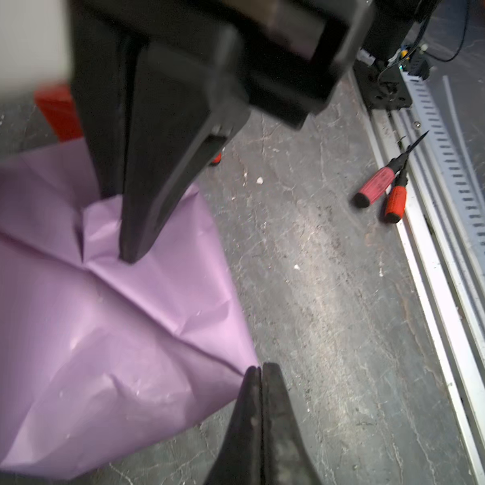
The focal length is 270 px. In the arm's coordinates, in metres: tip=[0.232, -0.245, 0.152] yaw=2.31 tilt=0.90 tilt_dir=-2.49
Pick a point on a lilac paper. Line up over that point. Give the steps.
Lilac paper: pixel (66, 354)
Going straight down, the gripper lands at: (240, 373)
Offset right in the picture ≈ -0.067 m
Offset up in the picture ≈ 0.010 m
Picture right, in the arm's axes = (cos(yaw), sin(yaw)) = (cos(2.31), sin(2.31)) = (-0.674, 0.739)
Picture up, in the arm's axes = (-sin(yaw), cos(yaw)) = (-0.739, -0.674)
Move = offset right × picture right + offset up × picture up = -0.067 × (-0.674, 0.739) + 0.010 × (-0.739, -0.674) = (0.038, -0.056) m
Target = tip + move = (0.232, -0.245) + (0.038, -0.056) = (0.270, -0.301) m
Length of the move = √(0.038² + (-0.056)²) = 0.068 m
Lined up before moving (within 0.02 m)? 0.068 ≥ 0.02, so no
